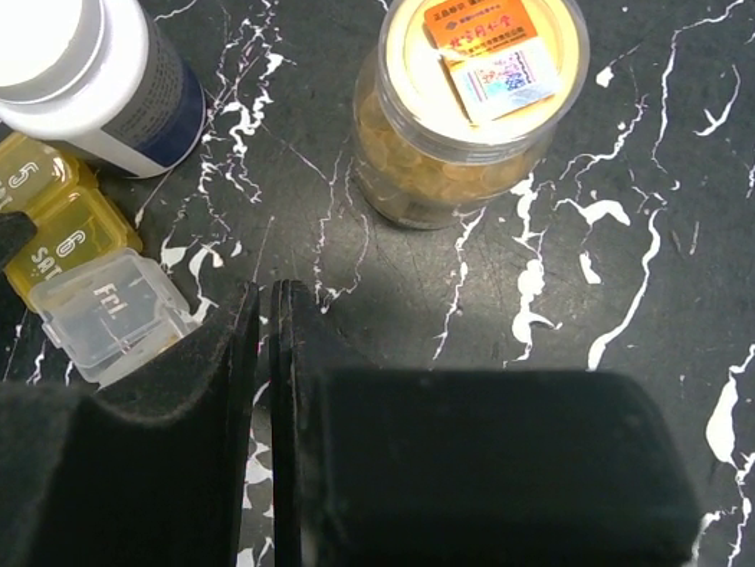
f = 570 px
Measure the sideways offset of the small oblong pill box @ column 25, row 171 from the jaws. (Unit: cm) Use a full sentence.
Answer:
The TCP must translate sideways to align with the small oblong pill box @ column 25, row 171, by 8.3 centimeters left.
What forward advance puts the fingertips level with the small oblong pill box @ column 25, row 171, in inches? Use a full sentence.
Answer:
Looking down the gripper's axis, the fingertips are behind the small oblong pill box @ column 25, row 171 by 2.2 inches.
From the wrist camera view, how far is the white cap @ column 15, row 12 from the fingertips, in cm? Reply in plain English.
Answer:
Straight-line range from the fingertips to the white cap @ column 15, row 12: 8.9 centimeters.
